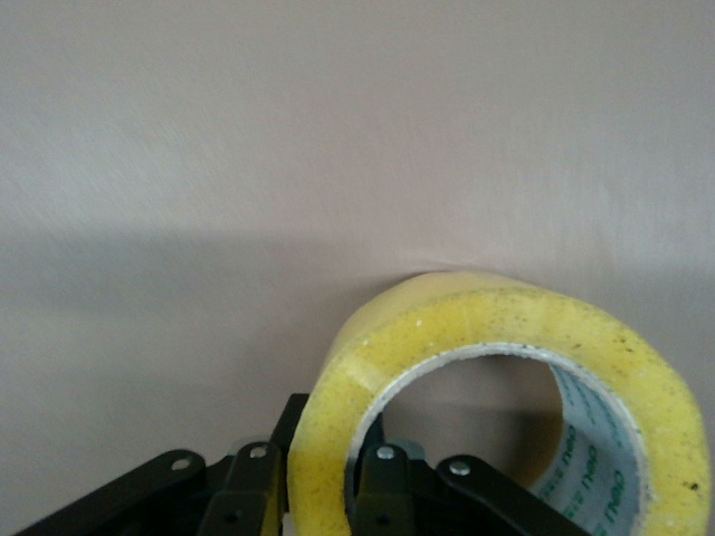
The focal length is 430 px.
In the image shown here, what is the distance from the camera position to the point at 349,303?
0.165 m

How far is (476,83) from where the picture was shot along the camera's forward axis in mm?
157

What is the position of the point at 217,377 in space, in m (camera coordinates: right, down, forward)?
(-0.057, 0.042, 0.171)

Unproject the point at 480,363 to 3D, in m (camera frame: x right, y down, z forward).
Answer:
(0.045, 0.034, 0.163)

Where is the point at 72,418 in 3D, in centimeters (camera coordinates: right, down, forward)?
(-11.8, 5.9, 17.5)

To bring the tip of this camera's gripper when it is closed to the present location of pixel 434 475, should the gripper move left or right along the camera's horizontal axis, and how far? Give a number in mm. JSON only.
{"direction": "right", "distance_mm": 30}

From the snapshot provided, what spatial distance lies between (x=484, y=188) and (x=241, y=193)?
3.58 inches

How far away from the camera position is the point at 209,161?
164mm

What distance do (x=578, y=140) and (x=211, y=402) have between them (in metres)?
0.172

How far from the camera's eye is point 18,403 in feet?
0.577

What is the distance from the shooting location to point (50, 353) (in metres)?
0.174

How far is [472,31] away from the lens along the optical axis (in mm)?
156

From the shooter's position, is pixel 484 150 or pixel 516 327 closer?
pixel 516 327

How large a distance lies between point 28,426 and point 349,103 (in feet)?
0.601

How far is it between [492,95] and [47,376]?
0.206 meters

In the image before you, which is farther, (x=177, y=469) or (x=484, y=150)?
(x=484, y=150)

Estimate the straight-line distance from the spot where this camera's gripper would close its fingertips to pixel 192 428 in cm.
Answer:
5.8

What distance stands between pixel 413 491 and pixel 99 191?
6.14 inches

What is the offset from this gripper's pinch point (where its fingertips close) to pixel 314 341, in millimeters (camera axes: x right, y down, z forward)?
(-8, -36, 3)

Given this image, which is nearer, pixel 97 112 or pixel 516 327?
pixel 516 327

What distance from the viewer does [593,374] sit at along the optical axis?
0.358 feet

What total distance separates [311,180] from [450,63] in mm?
66

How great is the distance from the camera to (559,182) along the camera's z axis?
0.159 meters

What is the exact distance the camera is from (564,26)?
15.4 cm
